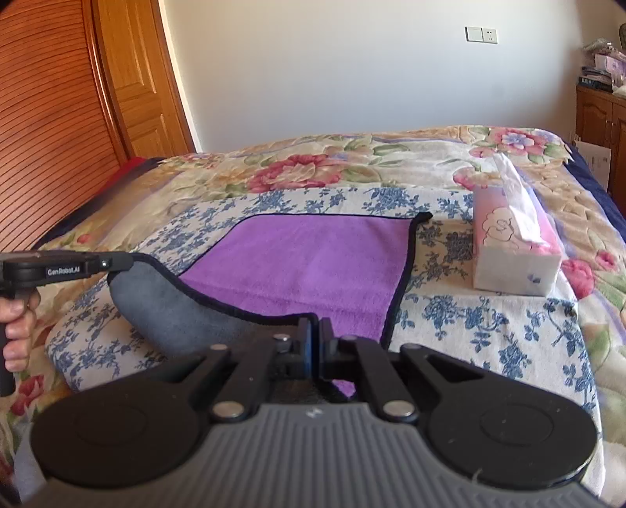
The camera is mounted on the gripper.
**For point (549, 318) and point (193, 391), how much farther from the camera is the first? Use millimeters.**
140

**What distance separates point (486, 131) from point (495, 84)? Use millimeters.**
794

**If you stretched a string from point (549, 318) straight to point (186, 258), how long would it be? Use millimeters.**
473

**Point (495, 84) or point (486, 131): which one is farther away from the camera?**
point (495, 84)

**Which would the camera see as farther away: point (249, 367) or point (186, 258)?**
point (186, 258)

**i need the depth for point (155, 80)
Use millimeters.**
1418

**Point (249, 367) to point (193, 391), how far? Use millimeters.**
18

